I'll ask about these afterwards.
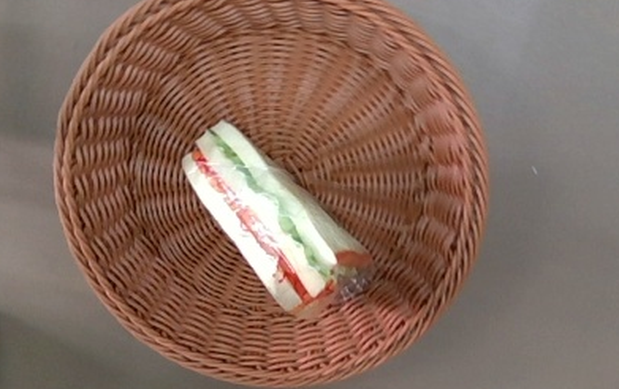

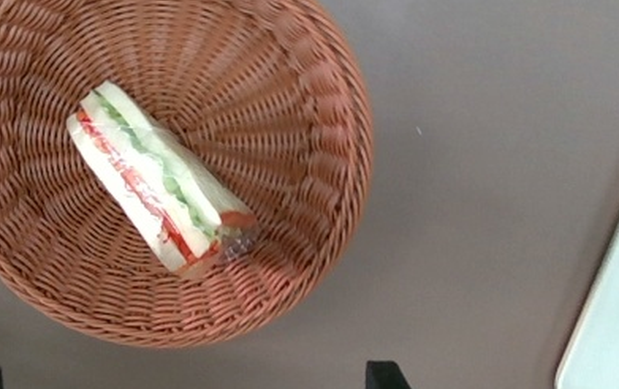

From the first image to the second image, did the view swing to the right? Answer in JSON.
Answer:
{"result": "yes"}
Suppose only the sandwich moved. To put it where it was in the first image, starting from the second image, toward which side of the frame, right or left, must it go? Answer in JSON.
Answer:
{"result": "right"}
